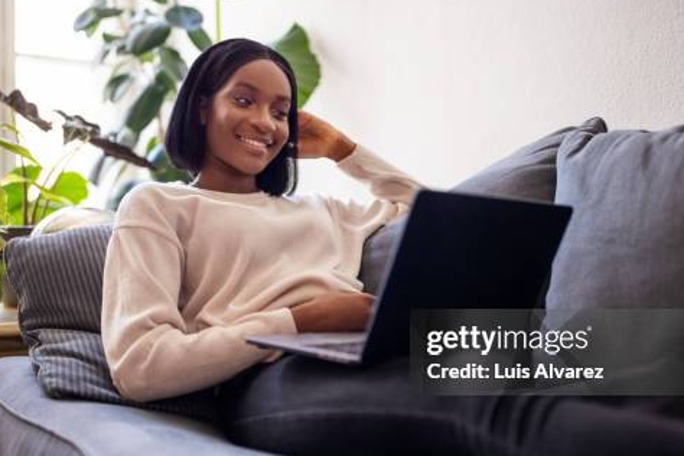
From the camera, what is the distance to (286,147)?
4.77 ft

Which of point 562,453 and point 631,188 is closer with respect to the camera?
point 562,453

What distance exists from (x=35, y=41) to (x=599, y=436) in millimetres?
2978

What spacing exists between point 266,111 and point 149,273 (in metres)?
0.39

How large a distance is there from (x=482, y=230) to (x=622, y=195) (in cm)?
32

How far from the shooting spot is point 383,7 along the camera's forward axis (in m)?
2.12

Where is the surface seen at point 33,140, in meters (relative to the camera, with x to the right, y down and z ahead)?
(-1.20, -0.34, 3.07)

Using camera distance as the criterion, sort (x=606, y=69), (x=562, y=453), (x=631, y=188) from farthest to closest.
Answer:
(x=606, y=69)
(x=631, y=188)
(x=562, y=453)

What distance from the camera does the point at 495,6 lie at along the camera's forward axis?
5.86 feet

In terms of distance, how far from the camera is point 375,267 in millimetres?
1350

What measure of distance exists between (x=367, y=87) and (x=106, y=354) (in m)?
1.30

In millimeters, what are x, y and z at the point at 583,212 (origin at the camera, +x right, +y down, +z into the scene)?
(326, -20, 1074)

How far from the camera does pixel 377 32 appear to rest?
214 cm

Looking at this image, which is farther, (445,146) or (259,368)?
(445,146)

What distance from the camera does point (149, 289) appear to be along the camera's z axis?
1.07 meters

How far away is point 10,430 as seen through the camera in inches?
43.3

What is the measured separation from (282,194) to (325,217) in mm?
106

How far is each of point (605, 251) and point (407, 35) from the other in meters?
1.15

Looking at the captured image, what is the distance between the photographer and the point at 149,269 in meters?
1.10

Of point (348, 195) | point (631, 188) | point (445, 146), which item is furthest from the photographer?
point (348, 195)

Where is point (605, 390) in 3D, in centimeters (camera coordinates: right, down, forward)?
(30, 18, 89)

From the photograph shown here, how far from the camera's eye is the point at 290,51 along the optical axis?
7.51 ft
